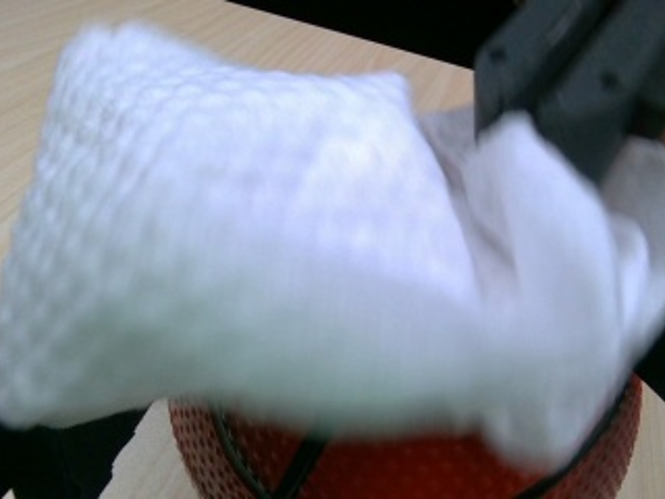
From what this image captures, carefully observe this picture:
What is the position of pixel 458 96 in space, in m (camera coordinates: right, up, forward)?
(0.108, 0.131, 0.379)

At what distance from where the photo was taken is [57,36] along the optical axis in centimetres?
37.6

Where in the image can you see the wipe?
[269,238]

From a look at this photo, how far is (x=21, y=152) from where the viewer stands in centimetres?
27.3

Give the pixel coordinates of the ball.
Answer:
(393, 470)

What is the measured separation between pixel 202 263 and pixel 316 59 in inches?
15.03

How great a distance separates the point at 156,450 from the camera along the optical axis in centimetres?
16.7

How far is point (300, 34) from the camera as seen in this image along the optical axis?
43.0 cm

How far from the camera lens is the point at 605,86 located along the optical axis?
58mm

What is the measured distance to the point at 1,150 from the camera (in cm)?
27.3

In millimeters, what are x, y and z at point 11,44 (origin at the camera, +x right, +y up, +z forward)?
(-242, 155, 359)

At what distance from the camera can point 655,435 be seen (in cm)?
18.4

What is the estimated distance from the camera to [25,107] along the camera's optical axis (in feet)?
1.003
